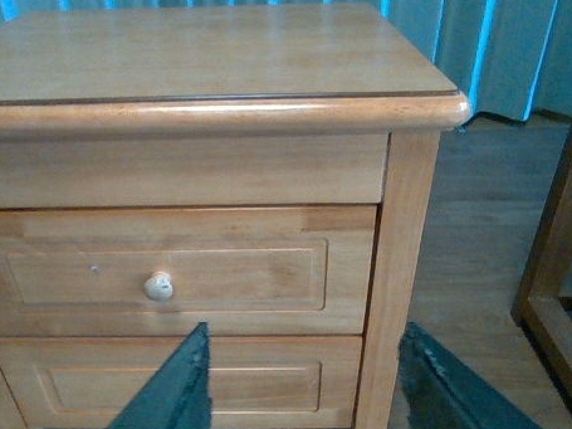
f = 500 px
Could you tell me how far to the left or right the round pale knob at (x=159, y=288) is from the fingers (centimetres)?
Maybe 9.2 centimetres to the left.

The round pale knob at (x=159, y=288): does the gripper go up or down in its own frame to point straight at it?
Go down.

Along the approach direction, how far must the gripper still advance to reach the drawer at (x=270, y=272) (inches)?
Still 11.2 inches.

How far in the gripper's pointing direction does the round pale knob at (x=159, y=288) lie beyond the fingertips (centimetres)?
The round pale knob at (x=159, y=288): 26.6 centimetres.

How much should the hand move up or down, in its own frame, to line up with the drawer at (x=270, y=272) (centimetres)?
You'd move 18.9 centimetres down.

